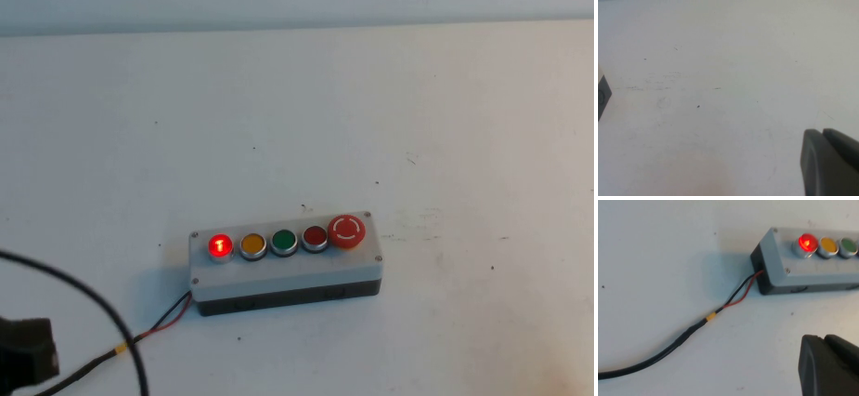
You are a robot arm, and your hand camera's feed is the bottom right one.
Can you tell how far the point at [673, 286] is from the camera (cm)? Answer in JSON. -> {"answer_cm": 34}
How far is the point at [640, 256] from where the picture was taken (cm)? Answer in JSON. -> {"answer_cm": 34}
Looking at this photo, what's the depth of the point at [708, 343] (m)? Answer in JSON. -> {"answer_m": 0.32}
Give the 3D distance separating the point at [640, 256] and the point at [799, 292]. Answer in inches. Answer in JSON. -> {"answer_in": 9}
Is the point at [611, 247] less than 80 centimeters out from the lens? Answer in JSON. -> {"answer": true}
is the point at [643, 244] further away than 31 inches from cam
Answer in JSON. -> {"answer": false}
